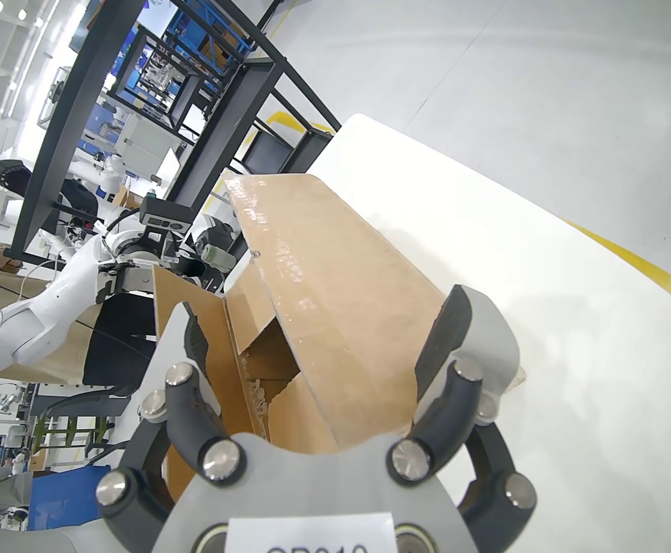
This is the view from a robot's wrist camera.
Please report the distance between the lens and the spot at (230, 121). 75.3 centimetres from the camera.
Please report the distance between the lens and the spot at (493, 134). 96.1 centimetres from the camera.
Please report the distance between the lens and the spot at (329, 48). 195.7 centimetres from the camera.
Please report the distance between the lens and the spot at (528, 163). 85.5 centimetres from the camera.
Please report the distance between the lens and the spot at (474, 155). 98.6 centimetres from the camera.
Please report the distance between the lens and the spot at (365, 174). 51.0 centimetres from the camera.
